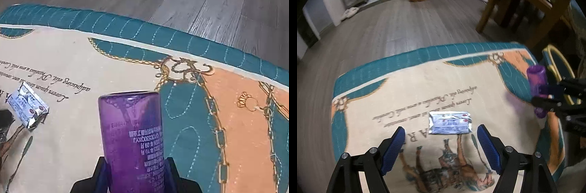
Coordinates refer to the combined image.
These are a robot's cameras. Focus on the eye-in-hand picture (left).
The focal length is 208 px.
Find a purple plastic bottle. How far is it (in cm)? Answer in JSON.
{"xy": [134, 149], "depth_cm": 9.8}
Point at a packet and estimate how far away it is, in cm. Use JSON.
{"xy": [27, 107], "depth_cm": 19.1}
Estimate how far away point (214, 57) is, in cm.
18.6
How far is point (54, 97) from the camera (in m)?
0.20
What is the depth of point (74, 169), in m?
0.17
